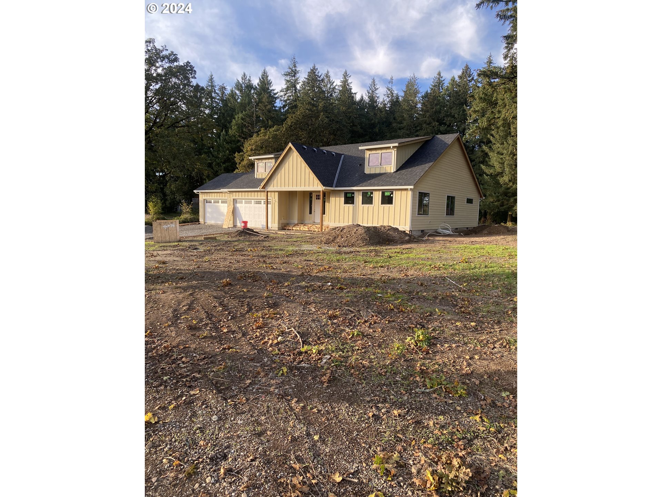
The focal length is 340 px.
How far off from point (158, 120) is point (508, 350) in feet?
64.4

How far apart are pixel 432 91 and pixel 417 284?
62.6 feet

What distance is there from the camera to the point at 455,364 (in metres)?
3.20

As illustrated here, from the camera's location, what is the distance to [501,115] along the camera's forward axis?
1580cm

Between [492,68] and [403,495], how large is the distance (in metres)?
14.0

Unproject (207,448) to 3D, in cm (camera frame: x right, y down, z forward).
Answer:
(-76, 123, 206)

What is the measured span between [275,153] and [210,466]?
21.4m

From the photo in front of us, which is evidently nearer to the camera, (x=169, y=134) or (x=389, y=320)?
(x=389, y=320)

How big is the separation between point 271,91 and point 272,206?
70.7ft

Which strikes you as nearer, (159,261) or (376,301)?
(376,301)

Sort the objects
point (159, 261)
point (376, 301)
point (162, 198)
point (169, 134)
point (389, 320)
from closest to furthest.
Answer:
point (389, 320), point (376, 301), point (159, 261), point (169, 134), point (162, 198)

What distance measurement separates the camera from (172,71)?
15.8 m

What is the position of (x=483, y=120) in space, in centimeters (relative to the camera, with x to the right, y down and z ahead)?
(781, -652, 1723)

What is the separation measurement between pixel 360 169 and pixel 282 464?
18933 mm

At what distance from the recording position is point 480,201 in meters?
24.4

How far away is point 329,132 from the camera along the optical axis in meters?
32.0

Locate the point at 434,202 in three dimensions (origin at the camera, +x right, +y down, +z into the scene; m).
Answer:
(5.63, -2.47, 18.25)

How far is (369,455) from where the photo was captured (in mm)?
2006

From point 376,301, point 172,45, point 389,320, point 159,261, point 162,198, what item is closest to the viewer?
point 172,45

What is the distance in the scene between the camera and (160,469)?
1.91 metres

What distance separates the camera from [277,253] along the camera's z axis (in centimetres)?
1070

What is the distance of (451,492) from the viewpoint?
176 centimetres

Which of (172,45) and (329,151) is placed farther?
(329,151)
